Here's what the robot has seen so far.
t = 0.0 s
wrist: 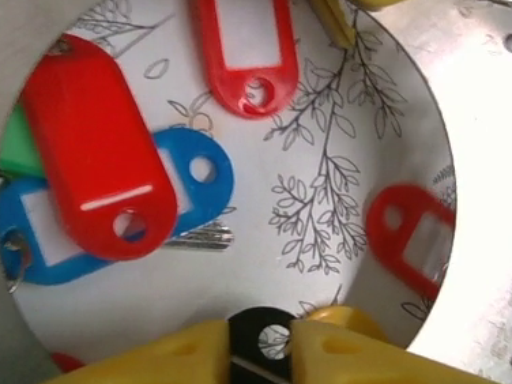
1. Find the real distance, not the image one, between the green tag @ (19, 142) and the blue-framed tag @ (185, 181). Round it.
0.03 metres
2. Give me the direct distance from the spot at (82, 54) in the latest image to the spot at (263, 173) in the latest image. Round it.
0.05 metres
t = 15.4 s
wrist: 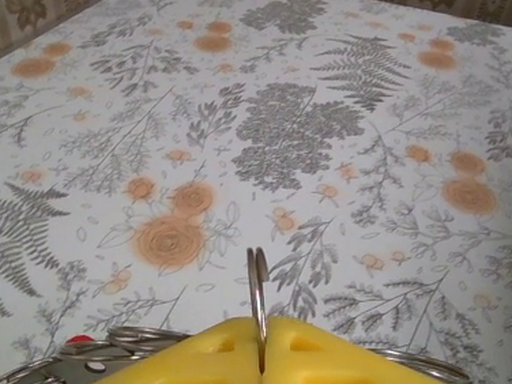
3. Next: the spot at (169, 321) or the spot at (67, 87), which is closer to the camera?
the spot at (169, 321)
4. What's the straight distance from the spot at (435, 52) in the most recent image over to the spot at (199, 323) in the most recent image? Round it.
0.42 metres
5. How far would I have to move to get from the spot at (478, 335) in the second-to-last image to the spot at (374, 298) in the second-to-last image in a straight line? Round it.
0.02 metres
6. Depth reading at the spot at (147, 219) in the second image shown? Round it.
0.36 metres
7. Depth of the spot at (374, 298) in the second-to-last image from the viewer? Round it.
0.12 metres
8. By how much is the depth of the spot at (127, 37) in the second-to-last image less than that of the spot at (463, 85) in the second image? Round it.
0.40 metres
